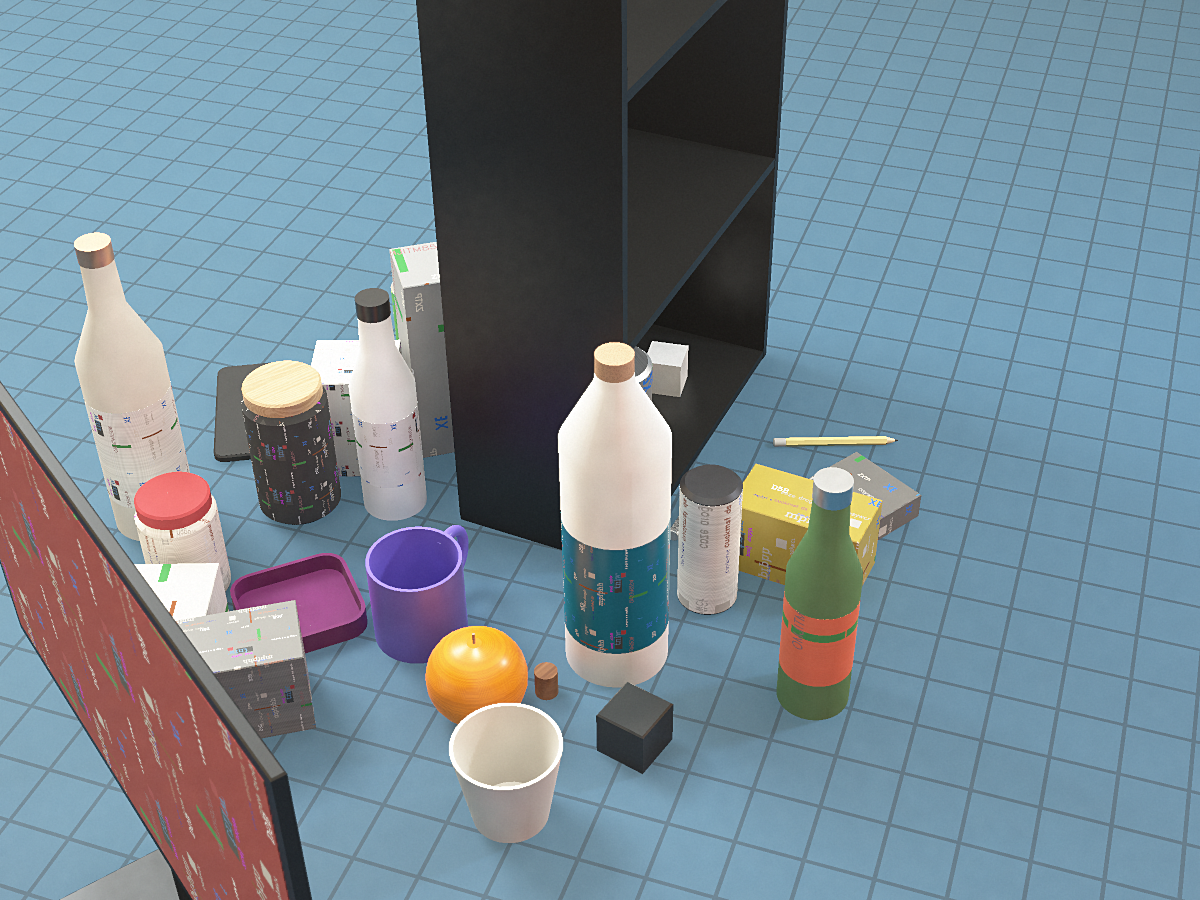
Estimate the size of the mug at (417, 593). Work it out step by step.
Real span ~ 11.6 cm
Endpoints: (415, 527), (421, 662)
Span in pixels = sqrt((421 - 415)**2 + (662 - 527)**2) = 135 px
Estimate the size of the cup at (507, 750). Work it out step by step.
Real span ~ 10.2 cm
Endpoints: (491, 705), (537, 832)
Span in pixels = sqrt((537 - 491)**2 + (832 - 705)**2) = 135 px
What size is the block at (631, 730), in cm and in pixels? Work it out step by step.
Real span ~ 6.0 cm
Endpoints: (616, 760), (651, 693)
Span in pixels = sqrt((651 - 616)**2 + (760 - 693)**2) = 76 px
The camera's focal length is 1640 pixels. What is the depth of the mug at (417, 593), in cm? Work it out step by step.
Distance from the camera = focal length * real span / span in pixels = 1640 * 11.6 / 135 = 140.9 cm
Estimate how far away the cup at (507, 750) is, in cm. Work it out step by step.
Distance from the camera = focal length * real span / span in pixels = 1640 * 10.2 / 135 = 123.9 cm
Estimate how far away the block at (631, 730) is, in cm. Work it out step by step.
Distance from the camera = focal length * real span / span in pixels = 1640 * 6.0 / 76 = 129.5 cm
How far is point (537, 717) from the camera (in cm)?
125.5
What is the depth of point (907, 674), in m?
1.385
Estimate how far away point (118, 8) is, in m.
2.476
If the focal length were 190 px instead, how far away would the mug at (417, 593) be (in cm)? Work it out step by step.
Distance from the camera = focal length * real span / span in pixels = 190 * 11.6 / 135 = 16.3 cm
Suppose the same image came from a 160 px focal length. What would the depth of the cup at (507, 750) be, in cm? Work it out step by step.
Distance from the camera = focal length * real span / span in pixels = 160 * 10.2 / 135 = 12.1 cm
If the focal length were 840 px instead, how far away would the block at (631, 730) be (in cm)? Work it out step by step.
Distance from the camera = focal length * real span / span in pixels = 840 * 6.0 / 76 = 66.3 cm
